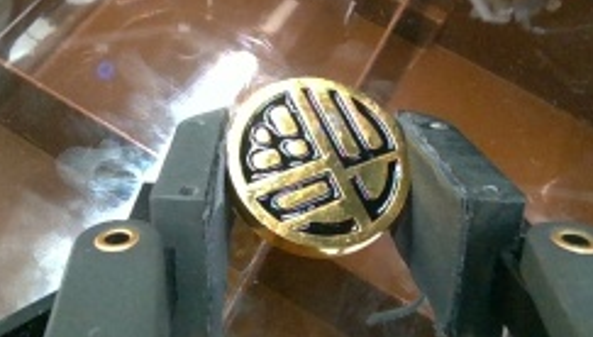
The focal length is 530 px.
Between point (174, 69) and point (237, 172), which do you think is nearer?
point (237, 172)

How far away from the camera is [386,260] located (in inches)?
7.04

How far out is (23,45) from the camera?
18.8cm

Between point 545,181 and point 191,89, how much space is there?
0.450 feet

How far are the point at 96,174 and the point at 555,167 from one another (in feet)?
0.553

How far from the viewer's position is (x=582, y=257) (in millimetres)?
67

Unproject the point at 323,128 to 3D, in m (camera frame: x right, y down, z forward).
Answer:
(0.004, -0.007, 0.090)

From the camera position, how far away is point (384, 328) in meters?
0.171

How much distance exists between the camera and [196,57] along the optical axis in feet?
0.658

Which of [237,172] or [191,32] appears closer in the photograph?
[237,172]

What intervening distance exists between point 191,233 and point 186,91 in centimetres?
13.0

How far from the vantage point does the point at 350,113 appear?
9.2cm

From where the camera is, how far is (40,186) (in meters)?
0.169

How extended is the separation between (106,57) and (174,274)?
0.143 metres

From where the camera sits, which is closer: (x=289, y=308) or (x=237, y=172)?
(x=237, y=172)

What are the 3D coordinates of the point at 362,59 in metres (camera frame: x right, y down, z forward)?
(0.026, -0.044, 0.214)

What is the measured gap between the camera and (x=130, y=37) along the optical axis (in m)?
0.198

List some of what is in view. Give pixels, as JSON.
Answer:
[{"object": "glass lid", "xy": [54, 40]}]
